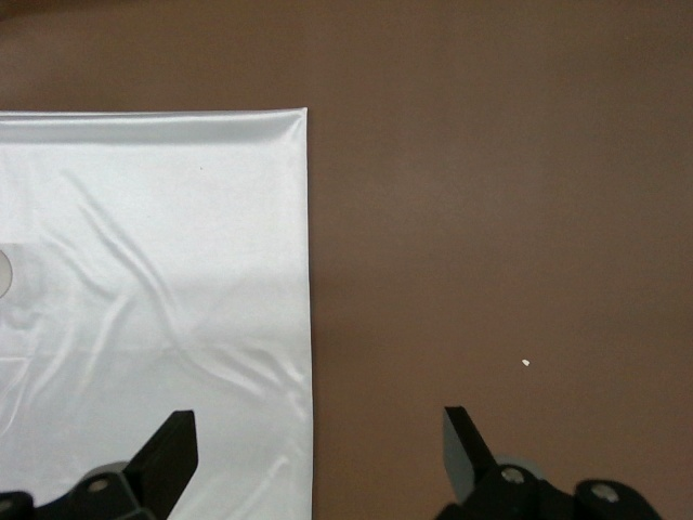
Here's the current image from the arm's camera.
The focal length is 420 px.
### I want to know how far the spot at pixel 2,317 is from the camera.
0.596m.

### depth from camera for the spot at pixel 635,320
0.572m.

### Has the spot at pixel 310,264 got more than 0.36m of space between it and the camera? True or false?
True.

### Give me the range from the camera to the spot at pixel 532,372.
0.581m.

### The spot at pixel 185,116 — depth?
0.569m.

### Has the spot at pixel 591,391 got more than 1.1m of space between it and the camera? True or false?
False.

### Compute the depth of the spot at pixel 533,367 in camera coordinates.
0.581m.

